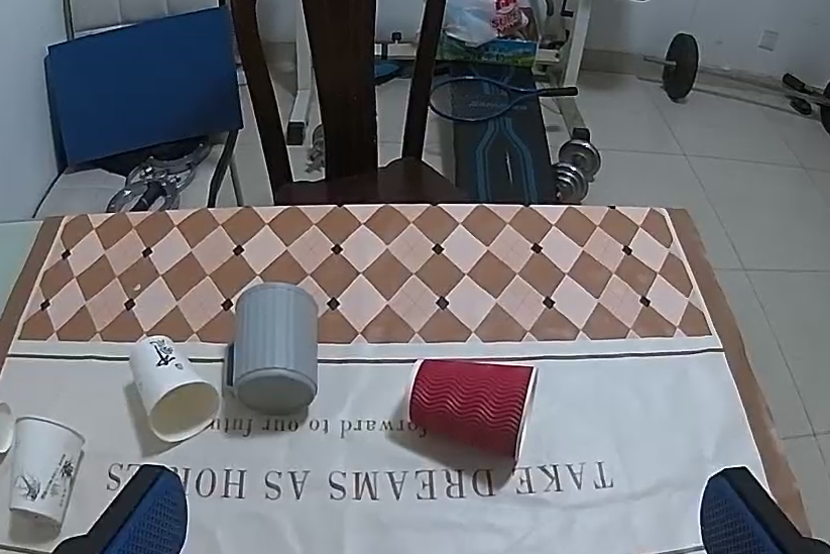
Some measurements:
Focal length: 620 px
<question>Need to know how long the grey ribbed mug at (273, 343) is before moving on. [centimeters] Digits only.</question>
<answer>10.7</answer>
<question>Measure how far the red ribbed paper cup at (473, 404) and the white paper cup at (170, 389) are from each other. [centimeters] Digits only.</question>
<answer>22.9</answer>
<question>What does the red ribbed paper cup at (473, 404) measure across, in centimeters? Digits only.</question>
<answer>8.9</answer>
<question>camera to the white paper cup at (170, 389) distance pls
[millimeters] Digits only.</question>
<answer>439</answer>
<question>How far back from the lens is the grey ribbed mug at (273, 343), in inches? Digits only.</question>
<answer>18.4</answer>
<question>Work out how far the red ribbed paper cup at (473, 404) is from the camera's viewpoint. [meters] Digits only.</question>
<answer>0.449</answer>
